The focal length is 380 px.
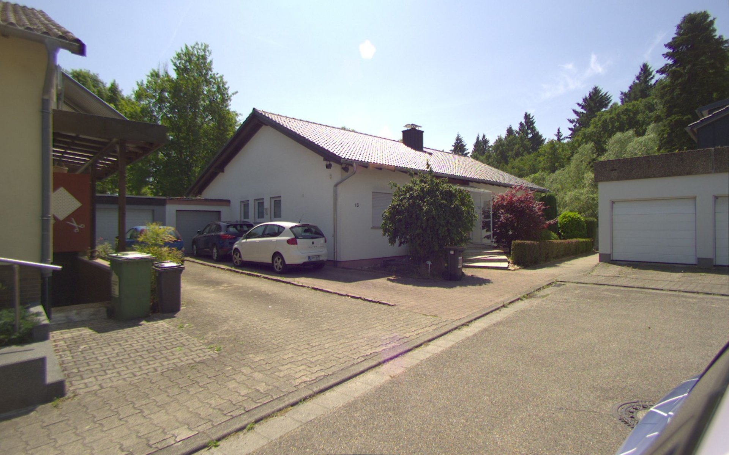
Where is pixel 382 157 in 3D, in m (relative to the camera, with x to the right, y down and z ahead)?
(0.87, -2.45, 14.47)

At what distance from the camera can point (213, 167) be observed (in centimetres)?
1999

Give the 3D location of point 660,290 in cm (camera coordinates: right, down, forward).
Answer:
(702, 151, 880)

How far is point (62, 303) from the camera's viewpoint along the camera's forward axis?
39.9ft

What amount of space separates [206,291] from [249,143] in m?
10.8

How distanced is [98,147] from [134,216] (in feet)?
29.6

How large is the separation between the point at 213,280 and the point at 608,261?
13.1 m

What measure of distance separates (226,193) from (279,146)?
5616 millimetres

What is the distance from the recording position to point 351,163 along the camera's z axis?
41.2ft

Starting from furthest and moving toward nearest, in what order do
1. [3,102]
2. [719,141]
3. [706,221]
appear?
[719,141] → [706,221] → [3,102]

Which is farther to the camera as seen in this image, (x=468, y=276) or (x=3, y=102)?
(x=468, y=276)

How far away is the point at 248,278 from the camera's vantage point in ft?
35.3

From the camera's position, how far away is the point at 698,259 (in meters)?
11.9

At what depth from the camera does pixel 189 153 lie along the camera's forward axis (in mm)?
33679

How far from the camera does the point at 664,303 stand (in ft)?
23.7

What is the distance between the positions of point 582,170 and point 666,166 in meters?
46.5

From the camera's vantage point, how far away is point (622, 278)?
10.5 m

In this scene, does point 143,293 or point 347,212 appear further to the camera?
point 347,212

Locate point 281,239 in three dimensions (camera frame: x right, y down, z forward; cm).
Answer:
(-241, 47, 1162)

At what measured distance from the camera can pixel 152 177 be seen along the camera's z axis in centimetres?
3065

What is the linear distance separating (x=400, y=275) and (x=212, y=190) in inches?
570

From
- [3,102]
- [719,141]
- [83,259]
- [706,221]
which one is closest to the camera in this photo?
[3,102]
